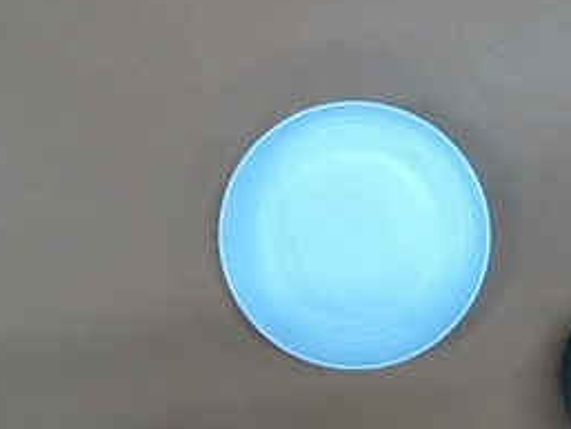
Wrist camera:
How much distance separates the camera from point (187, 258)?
around 26.8 in
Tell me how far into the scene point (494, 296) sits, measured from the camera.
around 25.5 in
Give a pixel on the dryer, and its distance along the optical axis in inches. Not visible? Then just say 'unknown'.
unknown
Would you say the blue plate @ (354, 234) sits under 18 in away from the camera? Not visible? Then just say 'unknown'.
no
